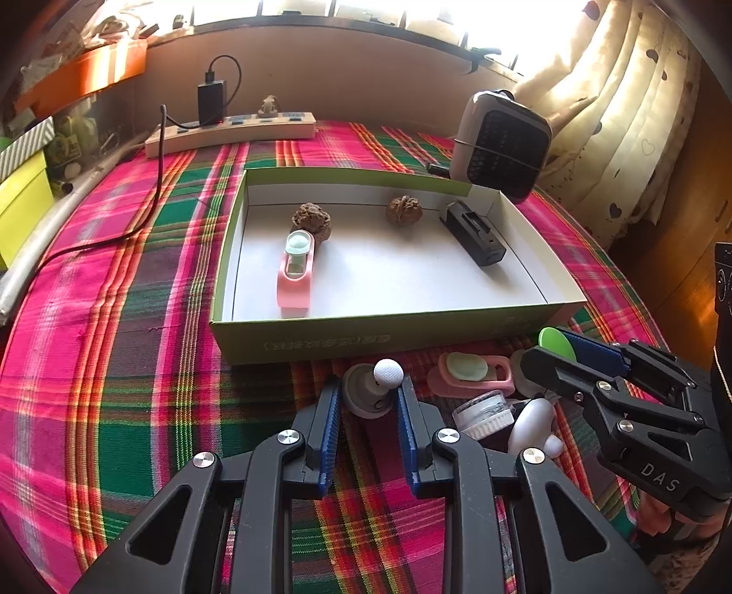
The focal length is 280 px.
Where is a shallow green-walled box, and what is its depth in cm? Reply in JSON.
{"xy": [390, 289], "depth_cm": 17.6}
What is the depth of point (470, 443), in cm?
7.3
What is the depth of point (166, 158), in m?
0.263
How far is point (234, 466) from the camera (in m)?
0.066
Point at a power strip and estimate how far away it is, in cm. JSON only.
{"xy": [298, 124], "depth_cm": 31.5}
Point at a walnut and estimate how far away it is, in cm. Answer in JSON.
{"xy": [402, 211], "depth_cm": 20.4}
